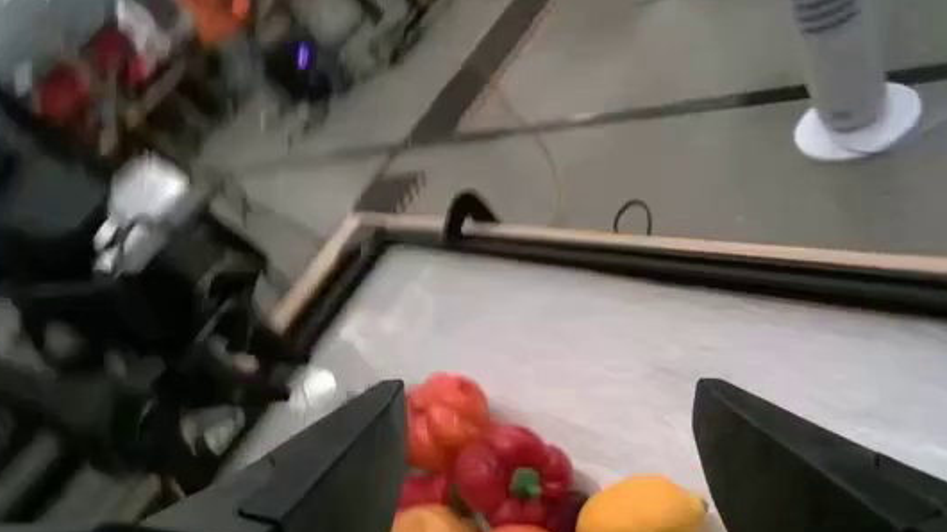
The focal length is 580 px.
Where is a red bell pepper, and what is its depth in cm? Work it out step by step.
Location: (511, 475)
Edge pixels: (468, 447), (553, 506)
Apparent size = √((553 − 468)² + (506 − 447)²) = 103 px
Real size ≈ 6.8 cm
Distance from the camera = focal length × real size ÷ apparent size = 580 × 6.8 ÷ 103 = 38.3 cm
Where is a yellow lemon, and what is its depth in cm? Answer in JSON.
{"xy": [642, 518], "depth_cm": 31.9}
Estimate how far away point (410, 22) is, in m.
4.959
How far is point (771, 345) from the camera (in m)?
0.388
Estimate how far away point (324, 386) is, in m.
0.674
